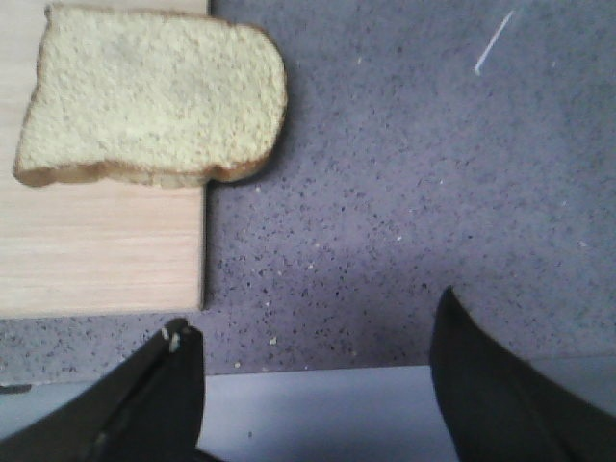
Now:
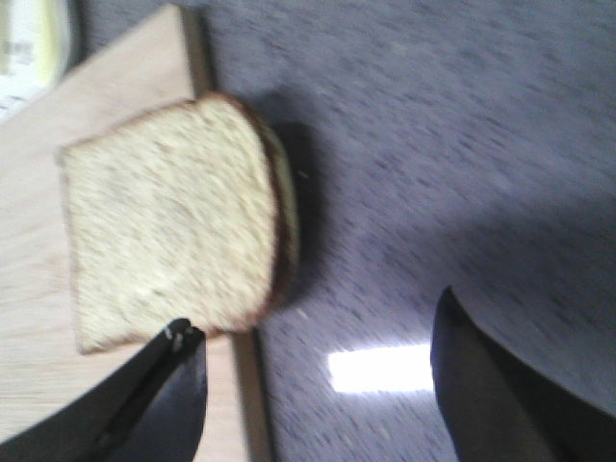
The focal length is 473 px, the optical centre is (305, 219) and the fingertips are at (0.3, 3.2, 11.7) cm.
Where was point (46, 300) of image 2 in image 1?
out of view
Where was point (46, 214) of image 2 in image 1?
out of view
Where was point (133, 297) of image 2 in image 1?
[120, 133]
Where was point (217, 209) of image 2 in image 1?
[235, 91]
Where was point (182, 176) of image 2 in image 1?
[205, 62]
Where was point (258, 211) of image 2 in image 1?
[271, 101]
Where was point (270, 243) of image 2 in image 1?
[278, 122]
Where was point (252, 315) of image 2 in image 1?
[253, 162]
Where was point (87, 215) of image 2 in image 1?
[73, 60]
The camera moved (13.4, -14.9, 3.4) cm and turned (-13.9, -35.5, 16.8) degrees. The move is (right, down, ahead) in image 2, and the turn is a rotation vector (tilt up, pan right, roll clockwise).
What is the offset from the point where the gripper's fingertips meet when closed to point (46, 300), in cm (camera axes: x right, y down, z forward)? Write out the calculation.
Match in image 1: out of view, so can't triangulate
Depth ≈ 31.2 cm
Right of the camera ≈ -16.9 cm
Down from the camera ≈ 5.3 cm
Offset = (right, down, depth) - fingertips = (-16.9, 5.3, 31.2) - (0.3, 3.2, 11.7) = (-17.2, 2.1, 19.5) cm
Between the fingers? no
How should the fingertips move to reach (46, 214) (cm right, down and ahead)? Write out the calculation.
Match in image 1: out of view, so can't triangulate
Depth ≈ 31.6 cm
Right of the camera ≈ -17.1 cm
Down from the camera ≈ -0.4 cm
Offset = (right, down, depth) - fingertips = (-17.1, -0.4, 31.6) - (0.3, 3.2, 11.7) = (-17.4, -3.6, 19.9) cm
Between the fingers? no
